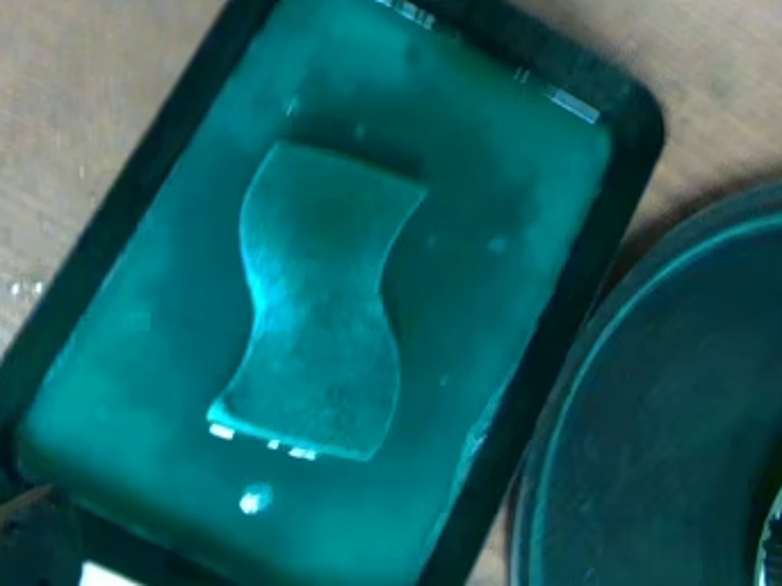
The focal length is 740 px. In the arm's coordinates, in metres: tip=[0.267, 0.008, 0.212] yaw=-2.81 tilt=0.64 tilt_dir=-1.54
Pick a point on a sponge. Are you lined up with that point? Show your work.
Sponge: at (311, 395)
Spot straight below the gripper: (307, 428)
Gap right in the image ≈ 0.001 m
Gap up in the image ≈ 0.012 m
Image right, in the arm's axes = (cos(yaw), sin(yaw)) = (cos(-2.81), sin(-2.81)) = (-0.946, -0.326)
Image up, in the arm's axes = (-sin(yaw), cos(yaw)) = (0.326, -0.946)
Move = gap right * image right + gap up * image up = 0.001 * (-0.946, -0.326) + 0.012 * (0.326, -0.946) = (0.003, -0.012) m
New position = tip + move = (0.267, 0.008) + (0.003, -0.012) = (0.270, -0.004) m
Distance to move = sqrt(0.003^2 + (-0.012)^2) = 0.012 m
Lined up (within 0.02 m)? 0.012 < 0.02, so yes
